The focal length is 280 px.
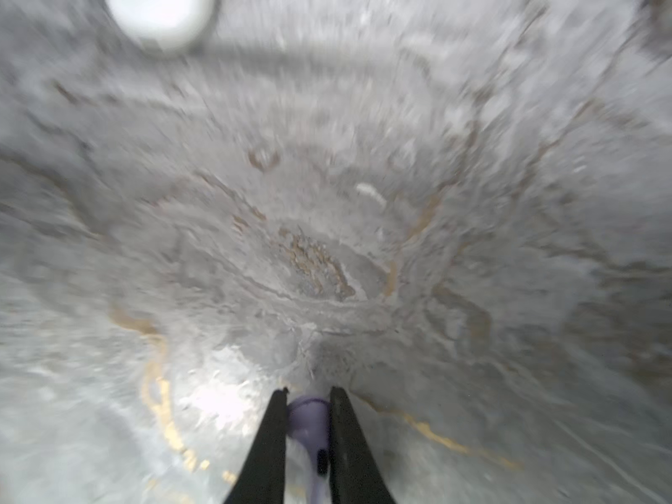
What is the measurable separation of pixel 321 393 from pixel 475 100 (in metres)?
0.14

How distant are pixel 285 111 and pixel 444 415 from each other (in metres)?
0.14

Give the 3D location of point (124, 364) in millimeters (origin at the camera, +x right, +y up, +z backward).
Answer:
(-94, -47, -117)

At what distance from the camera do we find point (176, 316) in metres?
0.12

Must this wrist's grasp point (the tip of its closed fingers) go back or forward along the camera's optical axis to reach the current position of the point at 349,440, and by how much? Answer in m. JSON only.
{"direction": "back", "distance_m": 0.023}

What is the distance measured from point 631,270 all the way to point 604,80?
0.246 ft

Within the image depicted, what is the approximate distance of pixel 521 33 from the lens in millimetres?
132

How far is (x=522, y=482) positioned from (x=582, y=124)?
0.14m

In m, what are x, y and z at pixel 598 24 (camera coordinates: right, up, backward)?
(0.112, 0.092, -0.132)

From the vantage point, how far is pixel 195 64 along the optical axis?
13.0 cm

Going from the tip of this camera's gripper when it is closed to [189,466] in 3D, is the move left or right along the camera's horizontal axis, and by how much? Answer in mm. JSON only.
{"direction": "left", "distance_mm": 50}

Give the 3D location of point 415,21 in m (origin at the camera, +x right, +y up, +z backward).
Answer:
(0.036, 0.100, -0.132)

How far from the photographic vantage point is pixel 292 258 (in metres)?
0.12

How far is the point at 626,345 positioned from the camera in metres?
0.12

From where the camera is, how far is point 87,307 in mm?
119

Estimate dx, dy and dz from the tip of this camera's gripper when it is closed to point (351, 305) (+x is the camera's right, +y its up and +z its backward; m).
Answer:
(0.016, 0.027, -0.025)

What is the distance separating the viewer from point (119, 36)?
13.1cm

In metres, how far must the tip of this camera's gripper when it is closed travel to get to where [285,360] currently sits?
0.03

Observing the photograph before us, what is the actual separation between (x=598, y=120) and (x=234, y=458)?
0.657 feet

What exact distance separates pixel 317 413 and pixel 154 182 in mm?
118

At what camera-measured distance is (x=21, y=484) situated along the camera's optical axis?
0.11m

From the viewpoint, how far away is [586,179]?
0.412 ft
